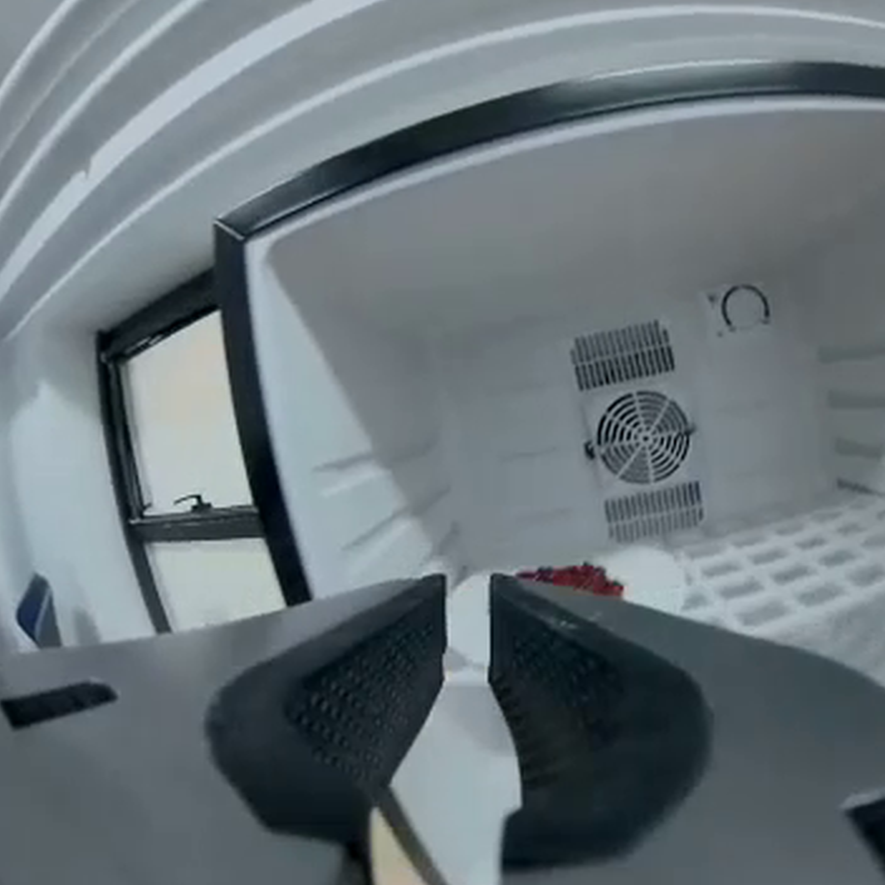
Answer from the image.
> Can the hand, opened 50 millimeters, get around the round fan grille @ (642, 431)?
no
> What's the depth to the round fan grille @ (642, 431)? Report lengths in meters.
It's roughly 0.311 meters from the lens.
